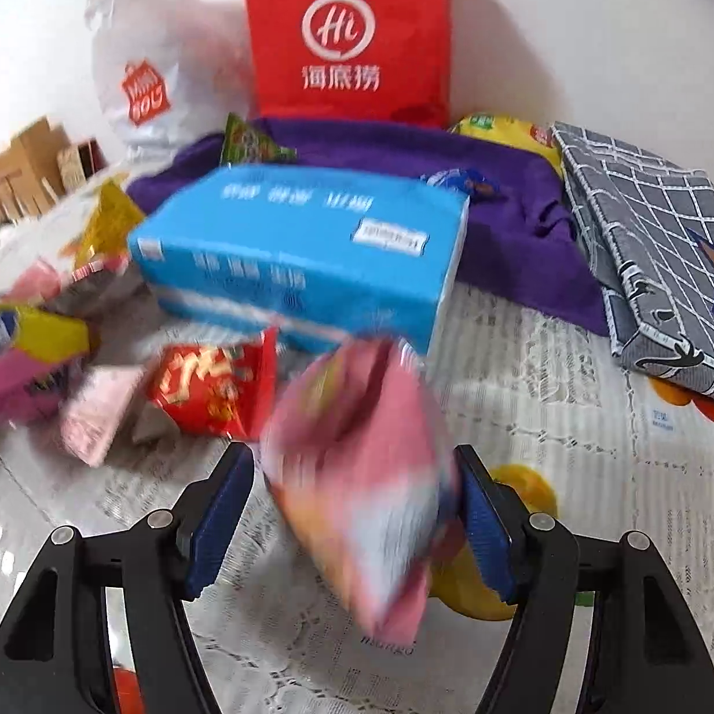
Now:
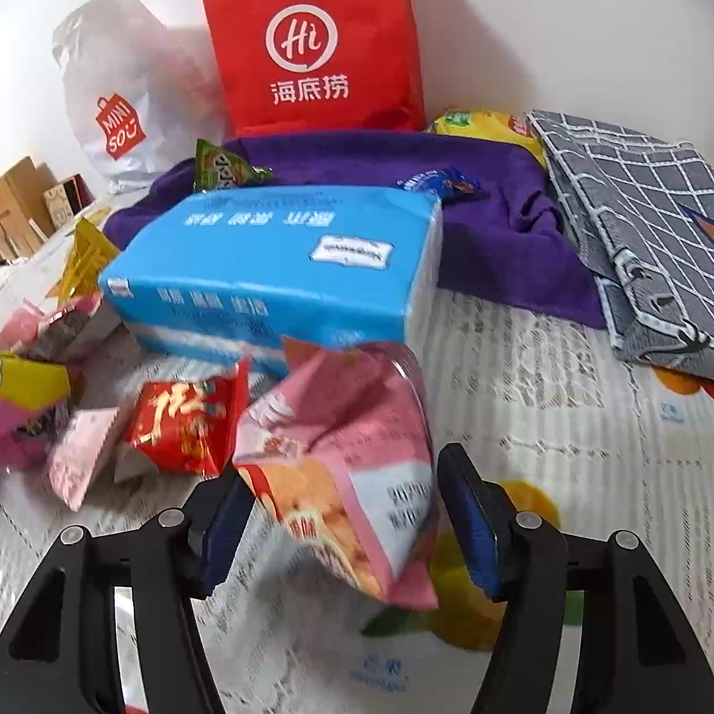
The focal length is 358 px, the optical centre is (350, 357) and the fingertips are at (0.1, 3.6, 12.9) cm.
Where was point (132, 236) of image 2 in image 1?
[159, 202]
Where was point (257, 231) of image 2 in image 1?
[297, 209]
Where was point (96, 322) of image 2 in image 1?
[119, 282]
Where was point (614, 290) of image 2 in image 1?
[618, 301]
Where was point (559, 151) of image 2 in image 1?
[578, 165]
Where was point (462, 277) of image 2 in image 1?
[480, 273]
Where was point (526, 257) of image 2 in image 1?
[540, 262]
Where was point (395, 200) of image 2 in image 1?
[427, 195]
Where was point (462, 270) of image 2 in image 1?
[480, 266]
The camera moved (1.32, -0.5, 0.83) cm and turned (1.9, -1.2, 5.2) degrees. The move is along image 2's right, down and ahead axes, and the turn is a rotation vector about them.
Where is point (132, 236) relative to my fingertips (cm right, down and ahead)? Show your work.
Match in image 1: (159, 202)
Lens distortion: too large to triangulate
Depth by eye ≈ 24.1 cm
Right of the camera ≈ -17.9 cm
Down from the camera ≈ -9.9 cm
From the fingertips = (right, down, depth) − fingertips = (-17.9, -9.9, 24.1) − (0.1, 3.6, 12.9) = (-18.0, -13.5, 11.2) cm
Between the fingers? no
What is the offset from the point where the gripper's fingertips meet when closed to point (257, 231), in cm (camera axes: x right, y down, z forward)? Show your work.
Match in image 1: (297, 209)
Lens distortion: small
With the camera's turn undone = (297, 209) rotated by (-1.9, 1.2, -5.2) degrees = (293, 228)
Parallax in x = 293 − 257 = 36 px
Pixels from centre = 293 − 350 = -57 px
Depth = (focal length × move right − pixels from centre × move ahead) ÷ parallax = (358 × 1.32 − (-57) × 0.83) ÷ 36 = (472.56 − (-47.31)) ÷ 36 = 519.87 ÷ 36 = 14.4 cm
Right of the camera ≈ -4.0 cm
Down from the camera ≈ -5.4 cm
From the fingertips = (right, down, depth) − fingertips = (-4.0, -5.4, 14.4) − (0.1, 3.6, 12.9) = (-4.1, -9.0, 1.5) cm
Between the fingers? no
